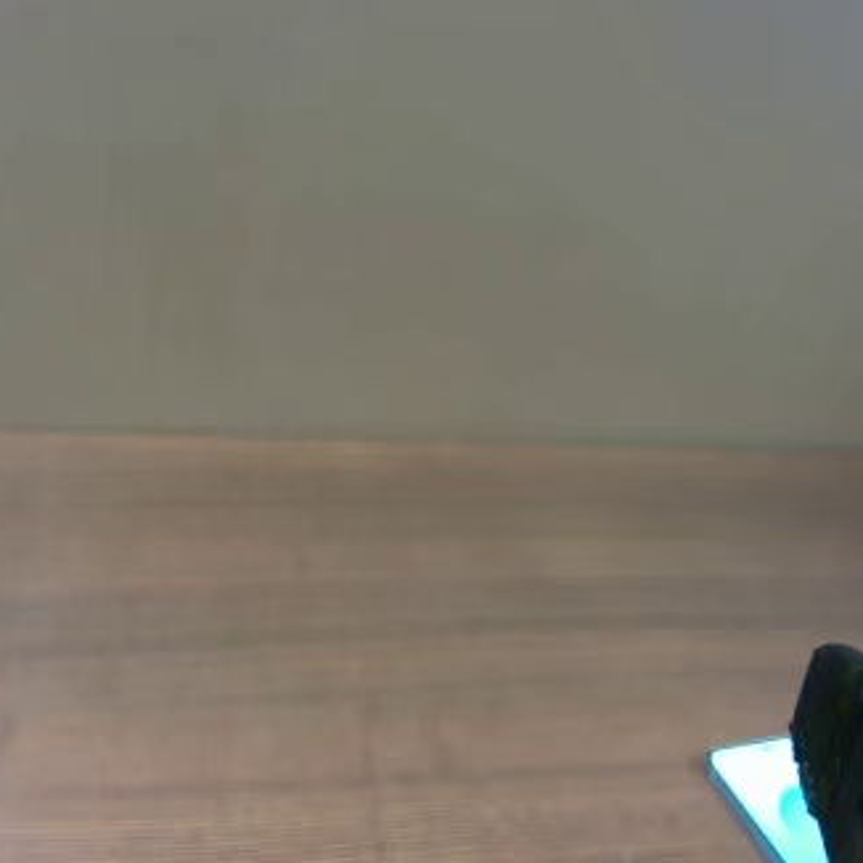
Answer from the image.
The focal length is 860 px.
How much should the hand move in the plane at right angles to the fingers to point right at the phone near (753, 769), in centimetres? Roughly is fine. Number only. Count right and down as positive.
+17, +27

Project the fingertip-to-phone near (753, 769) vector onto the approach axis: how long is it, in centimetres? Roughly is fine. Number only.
21

